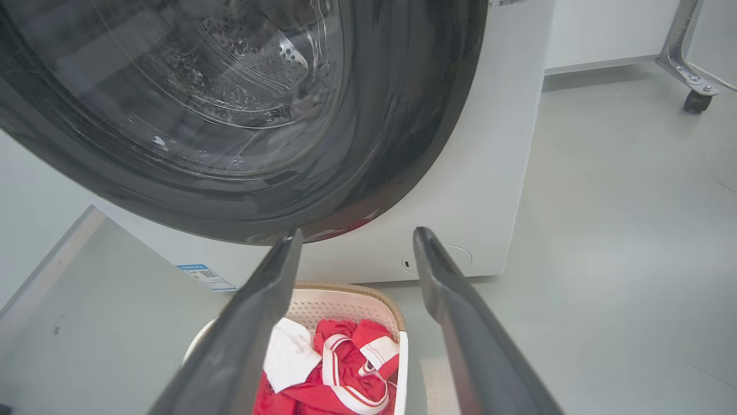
Q: distance between the spot at <641, 114> and the basket @ <339, 303> in cm? Just the number. 90.1
Can you tell how far the spot at <225, 150> is from the camera in cm? Just the number. 34.0
Estimate depth: the spot at <641, 114>. Answer in cm. Just the number. 70.7
Based on this photo, what's the distance between the spot at <387, 72> and the spot at <435, 132> in cm? Just the number. 6.9
What is the depth value of the spot at <387, 72> in cm? Just the number. 24.2
Who's farther from the camera here, the spot at <81, 179> or the spot at <418, 106>? spot at <81, 179>
The spot at <435, 132> is how far from the camera in cm? Just the number. 27.0
How far off is the spot at <225, 150> from the spot at <81, 179> in cm? Just the number. 19.5
